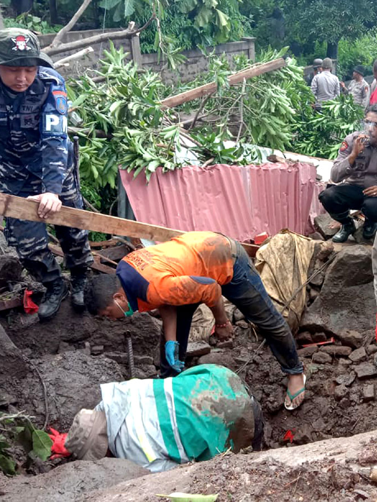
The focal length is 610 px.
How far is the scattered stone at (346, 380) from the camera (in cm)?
473.0
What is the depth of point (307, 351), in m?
5.242
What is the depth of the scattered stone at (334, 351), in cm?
512.9
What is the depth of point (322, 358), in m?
5.078
